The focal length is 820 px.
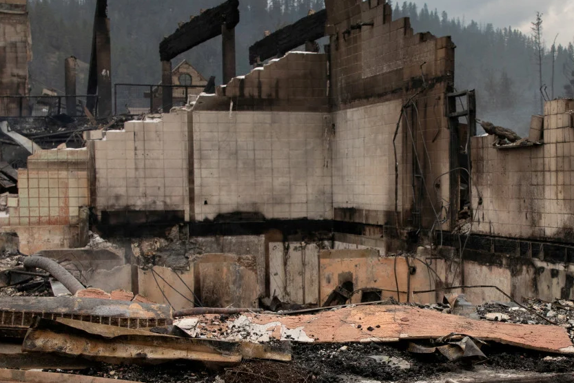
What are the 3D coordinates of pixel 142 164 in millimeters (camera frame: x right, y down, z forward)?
(-2704, -481, 16546)

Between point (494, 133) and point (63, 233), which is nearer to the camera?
point (494, 133)

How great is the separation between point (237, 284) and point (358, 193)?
3.03 m

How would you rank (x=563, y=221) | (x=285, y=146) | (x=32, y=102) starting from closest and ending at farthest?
(x=563, y=221) < (x=285, y=146) < (x=32, y=102)

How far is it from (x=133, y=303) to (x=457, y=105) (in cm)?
818

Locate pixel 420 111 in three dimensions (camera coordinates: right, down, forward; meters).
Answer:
(2.24, -1.35, 13.71)

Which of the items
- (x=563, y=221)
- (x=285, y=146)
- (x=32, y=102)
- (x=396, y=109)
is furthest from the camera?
(x=32, y=102)

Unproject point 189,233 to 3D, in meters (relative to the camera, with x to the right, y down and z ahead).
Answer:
(-1.88, 0.86, 16.76)

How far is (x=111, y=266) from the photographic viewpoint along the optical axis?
535 inches

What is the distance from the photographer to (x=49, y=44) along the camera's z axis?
8436 centimetres

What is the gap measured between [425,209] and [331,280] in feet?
8.19

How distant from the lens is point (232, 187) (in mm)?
16886

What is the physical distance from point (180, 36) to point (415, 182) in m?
10.0

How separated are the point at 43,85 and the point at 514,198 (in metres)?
73.3

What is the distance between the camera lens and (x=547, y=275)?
1107 cm

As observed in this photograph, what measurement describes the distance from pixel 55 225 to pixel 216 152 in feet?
10.8

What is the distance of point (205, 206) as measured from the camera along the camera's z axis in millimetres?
16814

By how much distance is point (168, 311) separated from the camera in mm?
6977

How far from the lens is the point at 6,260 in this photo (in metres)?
12.4

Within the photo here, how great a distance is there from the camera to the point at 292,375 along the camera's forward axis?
5.98 meters

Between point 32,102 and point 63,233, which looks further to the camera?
point 32,102

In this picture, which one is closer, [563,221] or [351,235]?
[563,221]

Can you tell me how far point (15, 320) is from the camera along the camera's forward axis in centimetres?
636
